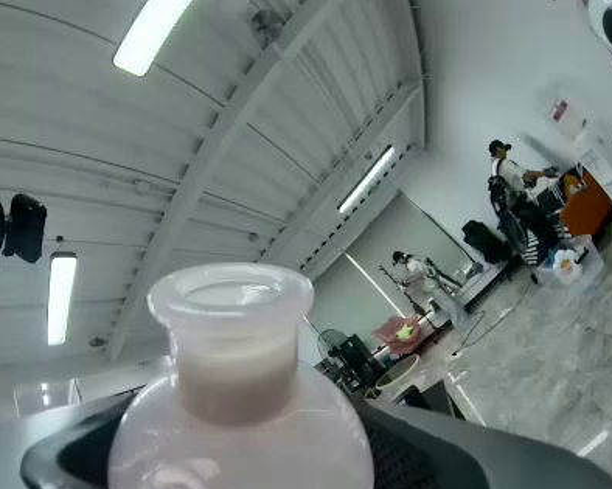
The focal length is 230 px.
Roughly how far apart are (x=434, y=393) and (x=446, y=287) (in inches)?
148.67

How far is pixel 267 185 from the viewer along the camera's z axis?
2.631 metres

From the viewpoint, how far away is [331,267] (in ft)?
17.188

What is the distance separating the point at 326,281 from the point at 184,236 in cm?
360.6

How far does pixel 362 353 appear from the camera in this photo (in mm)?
4175

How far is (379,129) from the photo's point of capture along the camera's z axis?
3.064m

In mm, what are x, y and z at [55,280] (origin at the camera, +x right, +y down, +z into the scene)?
(-1714, 172, 1024)

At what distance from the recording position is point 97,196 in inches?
50.52

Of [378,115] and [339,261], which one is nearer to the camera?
[378,115]

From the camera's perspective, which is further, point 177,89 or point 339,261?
point 339,261

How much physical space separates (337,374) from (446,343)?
2.055 m

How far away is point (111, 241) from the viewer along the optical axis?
157.2 centimetres

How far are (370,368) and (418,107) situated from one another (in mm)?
4383

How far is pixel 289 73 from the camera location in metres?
1.846

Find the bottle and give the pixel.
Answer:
[238,483]

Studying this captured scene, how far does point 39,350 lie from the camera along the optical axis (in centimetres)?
137.8

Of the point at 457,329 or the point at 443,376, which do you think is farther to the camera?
the point at 457,329

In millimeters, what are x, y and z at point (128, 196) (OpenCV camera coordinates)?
(-1340, -434, 1488)
